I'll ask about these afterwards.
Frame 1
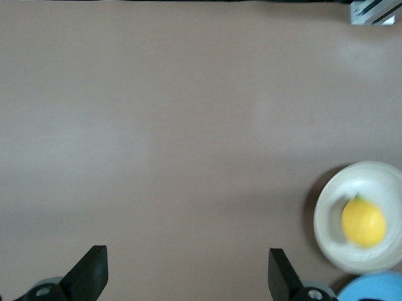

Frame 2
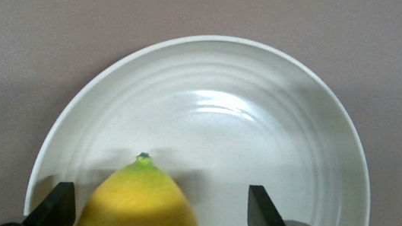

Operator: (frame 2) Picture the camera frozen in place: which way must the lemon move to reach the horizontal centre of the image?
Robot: right
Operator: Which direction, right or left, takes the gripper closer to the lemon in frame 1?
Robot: right
